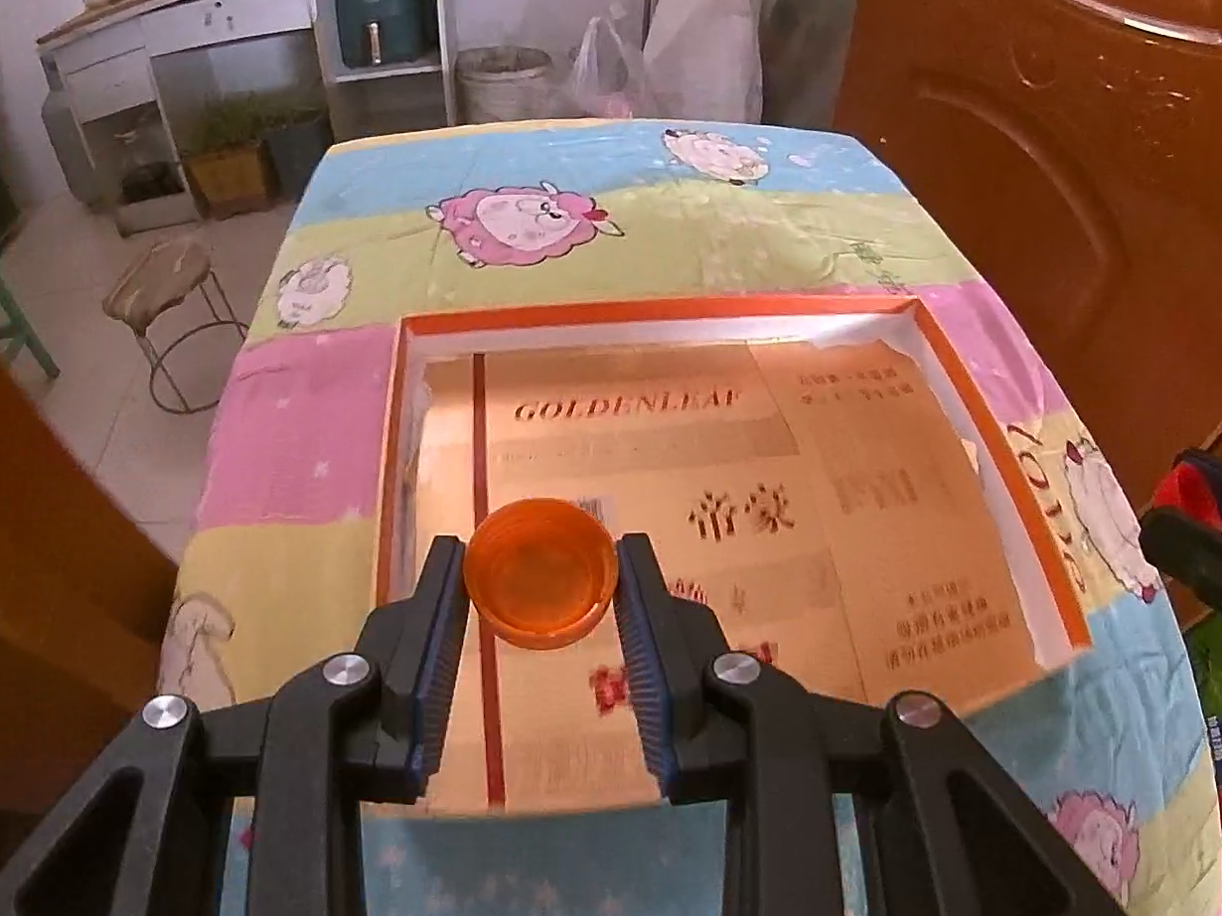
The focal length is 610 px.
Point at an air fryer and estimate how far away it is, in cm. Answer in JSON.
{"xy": [380, 21], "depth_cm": 136.0}
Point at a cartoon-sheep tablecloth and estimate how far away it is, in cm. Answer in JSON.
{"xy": [748, 218], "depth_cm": 42.4}
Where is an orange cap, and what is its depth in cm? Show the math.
Pixel: (539, 585)
Edges: (540, 497), (540, 651)
Size in the image = 651 - 497 = 154 px
Real size ~ 3.1 cm
Depth = focal length * real size / size in the image = 610 * 3.1 / 154 = 12.3 cm
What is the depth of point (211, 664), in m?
0.21
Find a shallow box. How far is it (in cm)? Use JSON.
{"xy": [914, 480], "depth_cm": 26.0}
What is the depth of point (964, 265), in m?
0.40
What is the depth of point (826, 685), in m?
0.21
